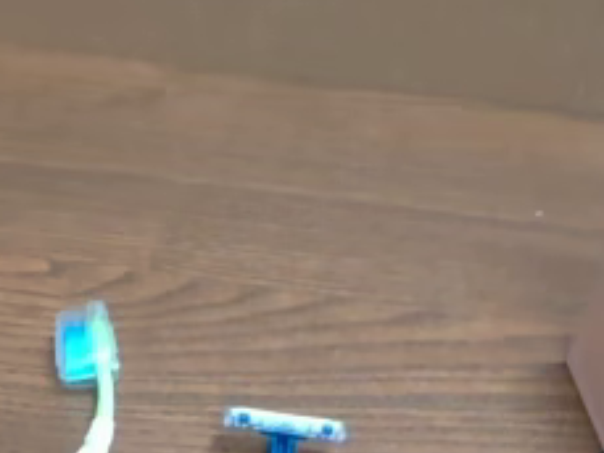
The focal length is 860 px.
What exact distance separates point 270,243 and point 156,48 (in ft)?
0.743

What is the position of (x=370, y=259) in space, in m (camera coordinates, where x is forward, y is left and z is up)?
(0.444, -0.032, -0.016)

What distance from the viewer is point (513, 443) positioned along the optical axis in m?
0.354

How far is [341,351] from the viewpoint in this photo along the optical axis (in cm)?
38.1

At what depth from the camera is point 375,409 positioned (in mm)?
355

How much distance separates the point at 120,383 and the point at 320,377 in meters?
0.083

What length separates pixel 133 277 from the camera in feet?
1.301

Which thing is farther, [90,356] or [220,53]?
[220,53]

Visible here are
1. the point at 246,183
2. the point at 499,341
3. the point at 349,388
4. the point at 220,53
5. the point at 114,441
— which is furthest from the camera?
the point at 220,53

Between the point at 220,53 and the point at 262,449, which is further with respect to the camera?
the point at 220,53

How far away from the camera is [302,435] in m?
0.319

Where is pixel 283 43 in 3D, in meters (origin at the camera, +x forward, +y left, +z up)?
(0.602, 0.015, 0.129)

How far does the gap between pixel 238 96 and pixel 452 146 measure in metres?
0.143

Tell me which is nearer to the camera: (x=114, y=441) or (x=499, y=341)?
(x=114, y=441)

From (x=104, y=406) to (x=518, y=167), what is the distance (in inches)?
13.03

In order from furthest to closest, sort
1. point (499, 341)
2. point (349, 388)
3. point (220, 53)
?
point (220, 53) > point (499, 341) > point (349, 388)

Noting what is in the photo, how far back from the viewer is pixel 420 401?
1.192 ft

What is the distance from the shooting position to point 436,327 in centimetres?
40.6

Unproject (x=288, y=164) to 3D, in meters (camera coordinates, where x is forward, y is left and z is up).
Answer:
(0.513, 0.010, 0.037)

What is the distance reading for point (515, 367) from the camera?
393mm

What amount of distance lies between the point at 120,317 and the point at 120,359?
2.7cm

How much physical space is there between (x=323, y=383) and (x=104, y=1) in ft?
1.123

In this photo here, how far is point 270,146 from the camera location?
529 millimetres
